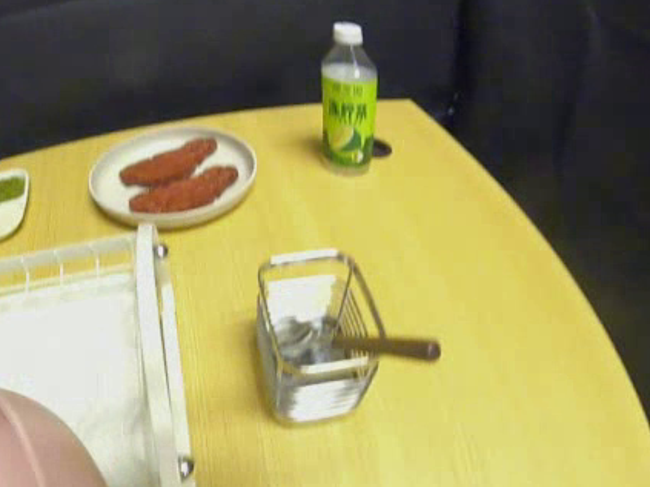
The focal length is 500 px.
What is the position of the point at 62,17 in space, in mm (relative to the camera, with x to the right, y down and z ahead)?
(-310, -387, 577)

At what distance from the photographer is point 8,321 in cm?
38.6

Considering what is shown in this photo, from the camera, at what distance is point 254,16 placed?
2.323 ft

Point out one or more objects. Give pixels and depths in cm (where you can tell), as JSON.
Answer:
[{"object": "spoon", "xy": [378, 346]}, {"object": "small wire basket", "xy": [312, 346]}, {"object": "green-labelled bottle", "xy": [349, 100], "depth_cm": 54.3}]

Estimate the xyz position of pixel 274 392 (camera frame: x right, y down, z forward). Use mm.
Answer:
(-31, 114, 325)

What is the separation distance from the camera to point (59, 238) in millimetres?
503

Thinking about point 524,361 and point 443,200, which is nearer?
point 524,361

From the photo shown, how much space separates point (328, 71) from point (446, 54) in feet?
1.694

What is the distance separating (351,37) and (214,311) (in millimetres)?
358

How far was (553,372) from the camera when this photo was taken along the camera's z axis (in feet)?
1.386

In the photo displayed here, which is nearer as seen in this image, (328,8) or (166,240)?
(166,240)

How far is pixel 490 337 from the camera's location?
444mm

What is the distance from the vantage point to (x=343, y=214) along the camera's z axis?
0.560m

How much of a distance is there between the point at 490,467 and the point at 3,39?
785 millimetres

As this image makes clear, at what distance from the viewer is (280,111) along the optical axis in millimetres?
749

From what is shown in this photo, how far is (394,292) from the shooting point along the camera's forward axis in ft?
1.562

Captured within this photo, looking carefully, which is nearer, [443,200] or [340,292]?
[340,292]

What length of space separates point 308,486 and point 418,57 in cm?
86.4
